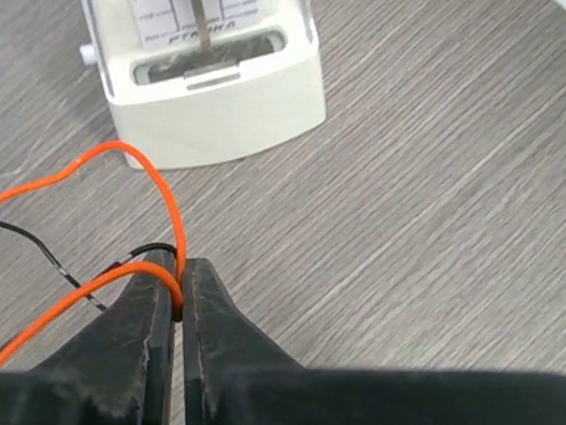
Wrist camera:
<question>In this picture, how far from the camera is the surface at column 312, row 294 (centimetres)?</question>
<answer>27.9</answer>
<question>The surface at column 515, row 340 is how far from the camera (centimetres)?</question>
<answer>27.9</answer>
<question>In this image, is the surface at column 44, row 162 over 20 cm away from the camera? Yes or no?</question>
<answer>yes</answer>
